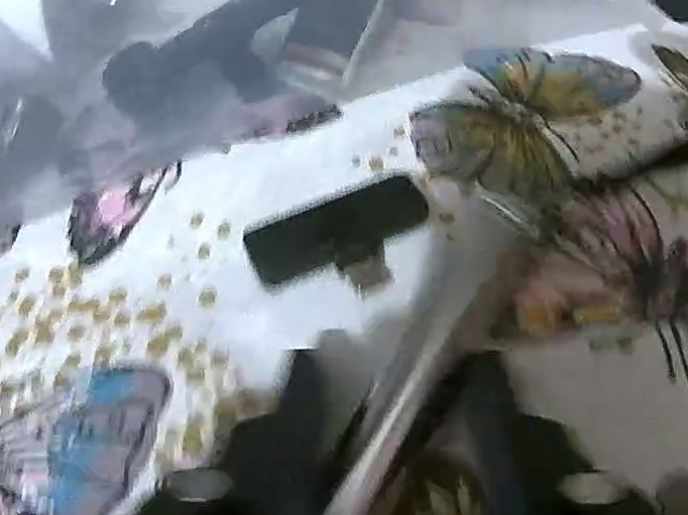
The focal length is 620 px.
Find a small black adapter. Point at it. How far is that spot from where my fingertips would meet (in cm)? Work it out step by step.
Where the fingertips would meet: at (398, 375), depth ≈ 13.1 cm
Small black adapter: at (335, 230), depth ≈ 14.3 cm
Forward = object depth − fingertip depth = 14.3 − 13.1 = 1.2 cm
Right of the fingertips ≈ -1.5 cm
Down from the fingertips ≈ -3.1 cm
Distance = √(forward² + right² + down²) = √(1.2² + (-1.5)² + (-3.1)²) = 3.6 cm
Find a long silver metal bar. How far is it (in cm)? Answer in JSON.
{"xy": [400, 401], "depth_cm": 11.5}
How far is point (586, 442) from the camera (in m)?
0.12
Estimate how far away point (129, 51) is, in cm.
12.2
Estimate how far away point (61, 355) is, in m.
0.12
